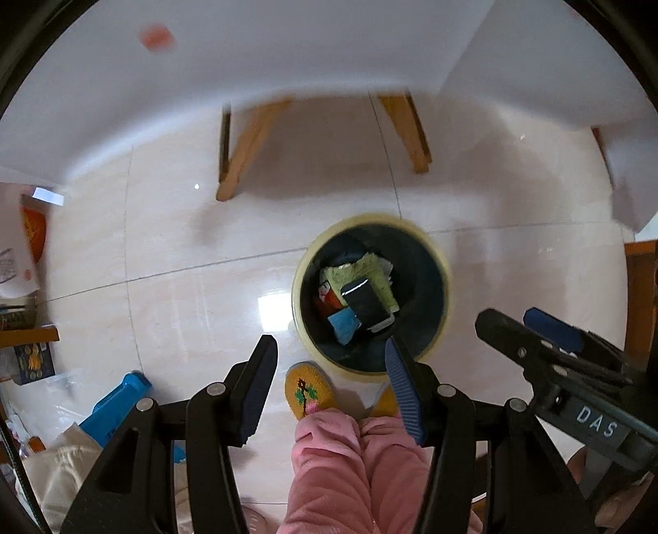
What's the depth of the point at (x=504, y=177) in this frame, in m? Digits only.
Answer: 0.530
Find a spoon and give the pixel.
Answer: spoon not visible
How far off is the yellow knitted slipper at (x=309, y=390) from whoever took this picture, in m? Digits only.
Answer: 0.474
what is distance of the point at (x=327, y=143) to the camera
In m, please. Digits only.
Answer: 0.496
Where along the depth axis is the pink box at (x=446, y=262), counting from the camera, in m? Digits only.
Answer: not in frame
